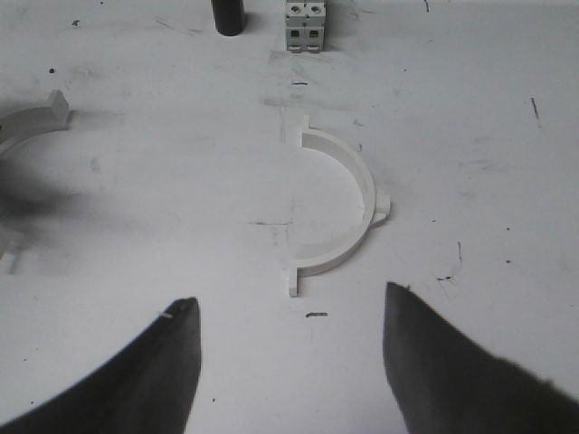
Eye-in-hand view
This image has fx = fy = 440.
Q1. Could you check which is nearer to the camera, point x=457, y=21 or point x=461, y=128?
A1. point x=461, y=128

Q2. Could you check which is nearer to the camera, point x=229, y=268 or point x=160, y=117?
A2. point x=229, y=268

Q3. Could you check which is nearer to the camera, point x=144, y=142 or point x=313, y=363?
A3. point x=313, y=363

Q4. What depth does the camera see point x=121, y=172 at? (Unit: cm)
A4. 37.3 centimetres

